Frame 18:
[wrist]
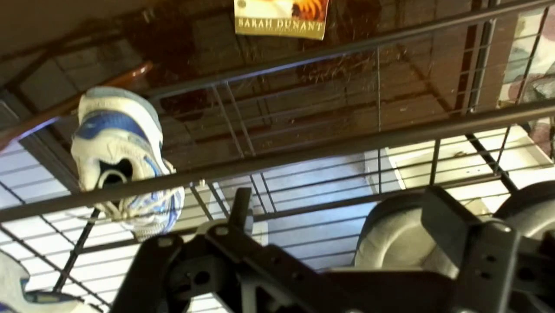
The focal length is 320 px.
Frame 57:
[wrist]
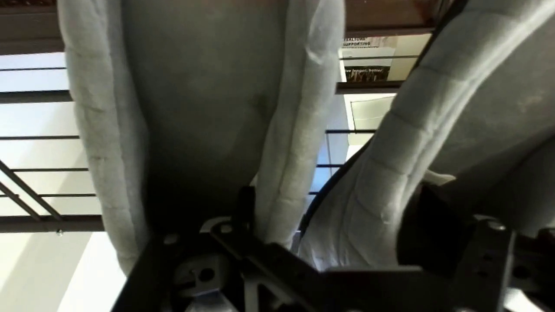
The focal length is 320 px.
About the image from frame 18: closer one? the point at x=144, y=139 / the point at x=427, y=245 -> the point at x=427, y=245
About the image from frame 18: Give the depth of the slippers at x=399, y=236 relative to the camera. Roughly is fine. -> 0.29m
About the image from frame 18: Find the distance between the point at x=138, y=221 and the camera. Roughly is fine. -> 0.42m
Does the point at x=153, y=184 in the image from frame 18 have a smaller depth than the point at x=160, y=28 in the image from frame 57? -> no
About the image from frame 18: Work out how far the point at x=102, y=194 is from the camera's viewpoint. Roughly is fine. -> 0.28m
